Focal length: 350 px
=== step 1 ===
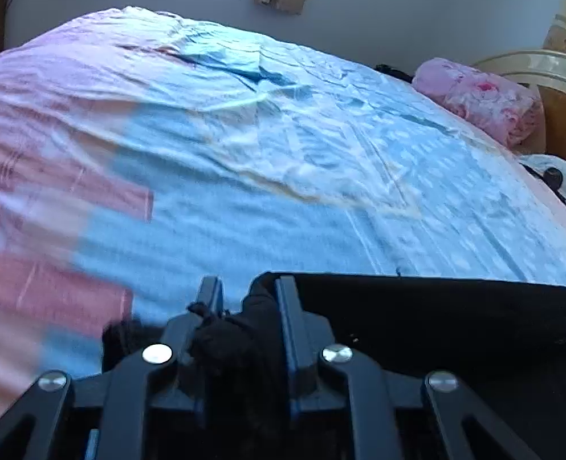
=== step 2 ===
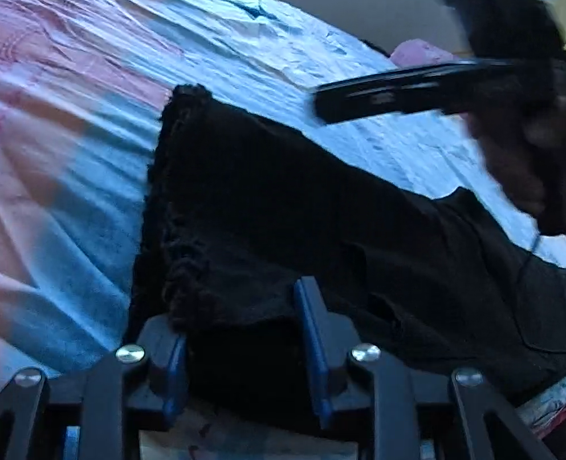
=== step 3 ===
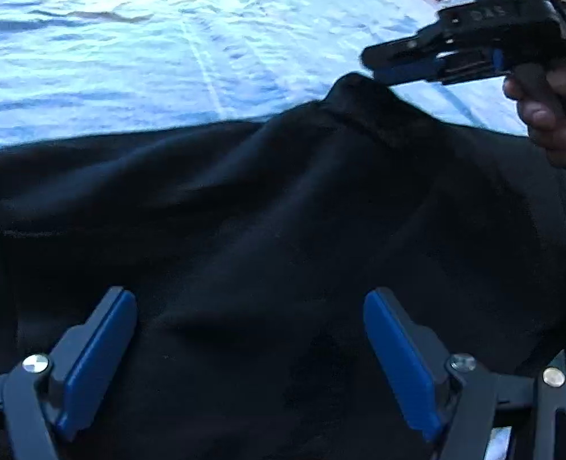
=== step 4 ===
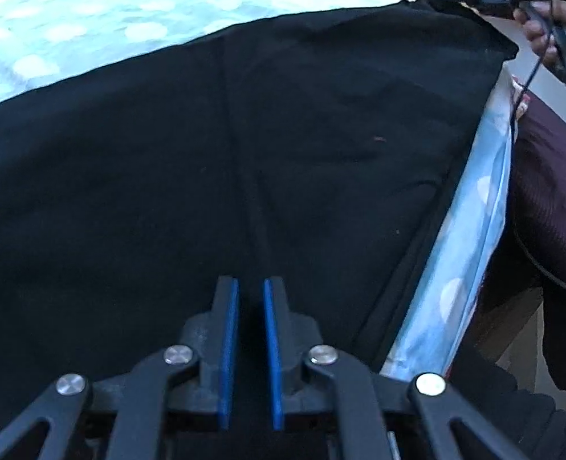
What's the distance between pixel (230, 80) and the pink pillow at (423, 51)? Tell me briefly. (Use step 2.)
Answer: Approximately 56.8 in.
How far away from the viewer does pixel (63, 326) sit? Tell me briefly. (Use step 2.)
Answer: The camera is 4.2 in from pixel (63, 326).
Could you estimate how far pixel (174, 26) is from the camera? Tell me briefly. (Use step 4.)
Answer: Approximately 8.6 in.
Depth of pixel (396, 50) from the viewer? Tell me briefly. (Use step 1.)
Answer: Roughly 84.9 in.
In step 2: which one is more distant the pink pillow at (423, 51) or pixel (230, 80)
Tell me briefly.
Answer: The pink pillow at (423, 51).
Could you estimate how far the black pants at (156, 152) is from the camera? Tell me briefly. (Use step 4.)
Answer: It's roughly 5.2 in from the lens.
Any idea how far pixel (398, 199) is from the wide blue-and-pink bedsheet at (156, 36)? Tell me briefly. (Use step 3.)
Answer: Around 9.8 in, point to point.
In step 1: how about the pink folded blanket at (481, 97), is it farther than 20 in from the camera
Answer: Yes
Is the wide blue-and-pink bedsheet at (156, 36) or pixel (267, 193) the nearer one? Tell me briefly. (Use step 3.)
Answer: Closer: pixel (267, 193)
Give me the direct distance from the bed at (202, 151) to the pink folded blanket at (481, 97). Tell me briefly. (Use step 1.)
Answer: approx 50.4 in
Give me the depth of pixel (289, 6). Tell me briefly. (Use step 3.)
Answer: Close to 15.8 in.
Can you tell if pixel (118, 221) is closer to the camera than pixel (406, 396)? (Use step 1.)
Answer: No
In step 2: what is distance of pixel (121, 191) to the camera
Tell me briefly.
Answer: Around 6.3 in.
